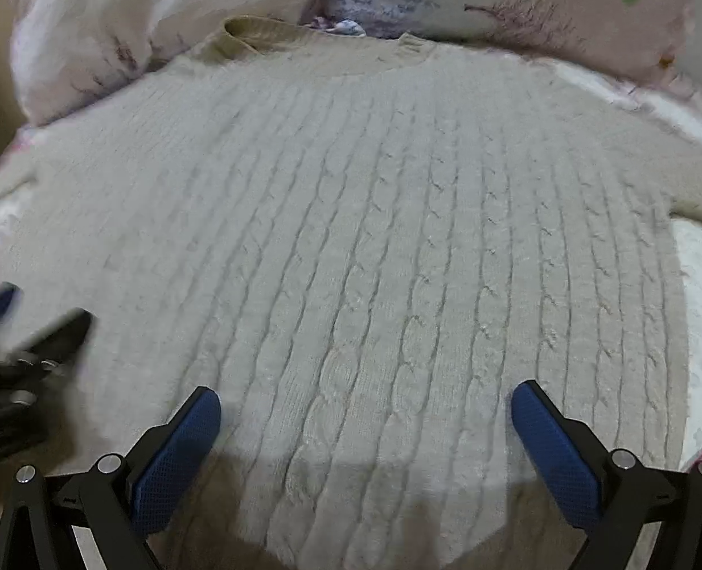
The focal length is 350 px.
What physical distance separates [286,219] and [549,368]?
125mm

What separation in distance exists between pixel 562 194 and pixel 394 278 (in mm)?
101

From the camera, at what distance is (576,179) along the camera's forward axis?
15.5cm

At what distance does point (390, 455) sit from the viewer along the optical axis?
9.8 cm

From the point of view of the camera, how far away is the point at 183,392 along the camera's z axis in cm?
11.3

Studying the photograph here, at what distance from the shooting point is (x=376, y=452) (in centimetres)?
9.9

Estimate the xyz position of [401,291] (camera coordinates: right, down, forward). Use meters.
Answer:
(0.019, 0.002, 0.129)

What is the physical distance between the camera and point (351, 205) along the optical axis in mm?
157

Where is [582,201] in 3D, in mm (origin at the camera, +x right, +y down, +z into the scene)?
(116, -43, 145)

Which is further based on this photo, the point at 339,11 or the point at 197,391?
the point at 339,11

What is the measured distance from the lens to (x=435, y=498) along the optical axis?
0.290 ft

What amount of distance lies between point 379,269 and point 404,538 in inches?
3.80

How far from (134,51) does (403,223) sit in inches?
17.26

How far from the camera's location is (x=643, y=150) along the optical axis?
16.6 centimetres

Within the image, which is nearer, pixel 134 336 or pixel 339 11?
pixel 134 336

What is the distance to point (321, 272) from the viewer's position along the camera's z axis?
5.41 inches

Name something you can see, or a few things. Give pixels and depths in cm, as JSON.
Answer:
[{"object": "sweater", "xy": [395, 231], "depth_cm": 14.6}, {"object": "collar", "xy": [253, 34], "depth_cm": 28.7}]

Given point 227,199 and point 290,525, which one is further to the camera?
point 227,199
